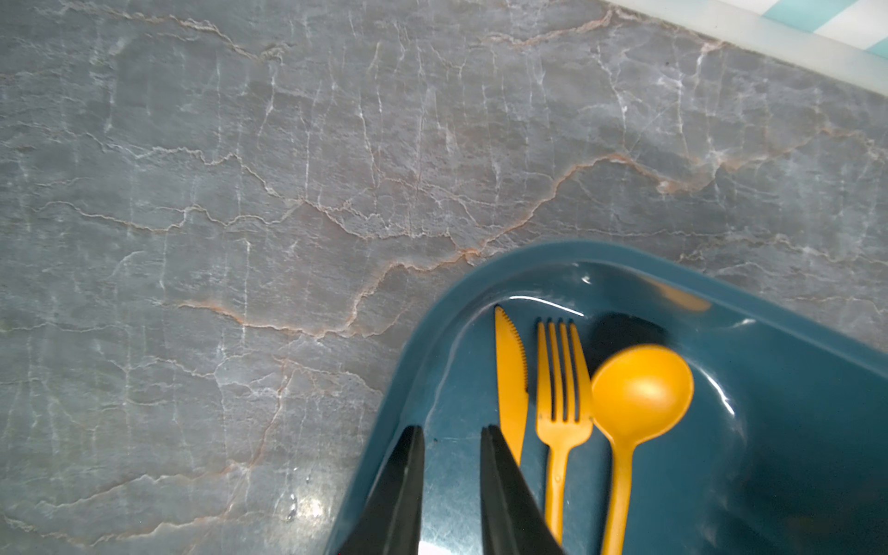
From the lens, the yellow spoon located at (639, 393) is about 126 mm away.
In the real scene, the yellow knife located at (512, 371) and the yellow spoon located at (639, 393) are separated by 51 mm, point to point.
